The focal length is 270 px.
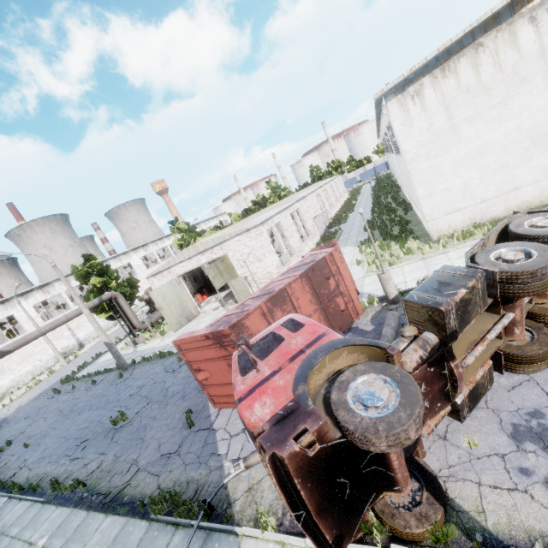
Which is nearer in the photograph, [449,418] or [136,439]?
[449,418]

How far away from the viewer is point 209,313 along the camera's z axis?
76.8 feet

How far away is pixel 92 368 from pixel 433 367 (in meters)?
28.4

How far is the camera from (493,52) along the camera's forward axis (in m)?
11.4

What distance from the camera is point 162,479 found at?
8227mm

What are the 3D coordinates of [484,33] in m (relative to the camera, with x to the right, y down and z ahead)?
(8.67, -9.91, 11.30)

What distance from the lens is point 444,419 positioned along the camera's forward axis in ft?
19.6

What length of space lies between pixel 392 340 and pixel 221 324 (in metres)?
5.48

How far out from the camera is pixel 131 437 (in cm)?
1121

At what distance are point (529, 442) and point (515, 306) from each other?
8.45 feet

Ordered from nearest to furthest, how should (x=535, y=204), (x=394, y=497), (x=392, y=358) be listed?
1. (x=392, y=358)
2. (x=394, y=497)
3. (x=535, y=204)

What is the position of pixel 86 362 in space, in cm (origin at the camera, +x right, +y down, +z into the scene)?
(-1841, 868, 2684)

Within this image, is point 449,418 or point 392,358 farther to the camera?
point 449,418

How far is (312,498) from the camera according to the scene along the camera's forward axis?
3988 millimetres

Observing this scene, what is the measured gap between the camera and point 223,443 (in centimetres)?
838

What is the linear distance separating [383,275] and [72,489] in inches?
541

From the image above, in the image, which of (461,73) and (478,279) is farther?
(461,73)

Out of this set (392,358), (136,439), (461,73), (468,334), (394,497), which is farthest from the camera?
(461,73)

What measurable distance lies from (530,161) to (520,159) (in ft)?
1.35

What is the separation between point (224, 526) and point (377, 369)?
504cm

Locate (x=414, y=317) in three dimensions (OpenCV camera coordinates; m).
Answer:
(2.73, 0.84, 5.30)

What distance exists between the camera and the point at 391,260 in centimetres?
1555

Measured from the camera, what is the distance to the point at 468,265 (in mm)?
5750
